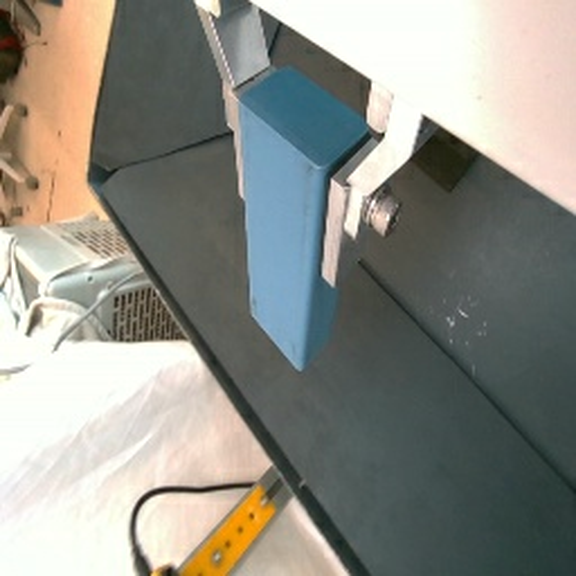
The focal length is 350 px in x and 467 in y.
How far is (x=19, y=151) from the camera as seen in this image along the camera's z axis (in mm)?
2561

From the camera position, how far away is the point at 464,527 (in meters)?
0.36

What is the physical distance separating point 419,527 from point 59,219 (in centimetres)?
262.0

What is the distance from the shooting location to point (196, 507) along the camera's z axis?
16.91 inches

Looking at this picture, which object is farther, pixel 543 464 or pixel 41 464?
pixel 543 464

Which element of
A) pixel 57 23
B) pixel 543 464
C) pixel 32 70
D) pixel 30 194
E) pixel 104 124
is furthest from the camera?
pixel 30 194

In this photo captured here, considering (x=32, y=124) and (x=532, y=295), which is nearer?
(x=532, y=295)

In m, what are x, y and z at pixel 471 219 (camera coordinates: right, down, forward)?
(0.216, -0.059, 0.397)

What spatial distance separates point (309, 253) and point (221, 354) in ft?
1.06

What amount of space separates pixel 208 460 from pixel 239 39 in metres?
0.42

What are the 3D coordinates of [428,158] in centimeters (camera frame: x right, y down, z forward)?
(16.3, -10.8, 38.7)

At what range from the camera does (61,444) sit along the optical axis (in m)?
0.33

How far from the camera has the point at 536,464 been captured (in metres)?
0.38

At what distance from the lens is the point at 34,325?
2.535 ft

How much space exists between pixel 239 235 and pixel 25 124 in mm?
2751

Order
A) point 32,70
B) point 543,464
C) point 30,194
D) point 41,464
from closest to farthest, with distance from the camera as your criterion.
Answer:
point 41,464 → point 543,464 → point 32,70 → point 30,194

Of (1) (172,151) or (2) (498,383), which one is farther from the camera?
(1) (172,151)

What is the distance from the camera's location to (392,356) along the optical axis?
424 millimetres

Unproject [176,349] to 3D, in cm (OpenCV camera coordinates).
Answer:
(-13.4, 5.9, 44.7)

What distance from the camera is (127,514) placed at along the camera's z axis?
37.0 centimetres

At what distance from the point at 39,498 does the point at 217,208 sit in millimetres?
329

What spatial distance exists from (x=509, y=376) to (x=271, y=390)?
273 millimetres

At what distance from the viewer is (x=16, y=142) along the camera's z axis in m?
2.56
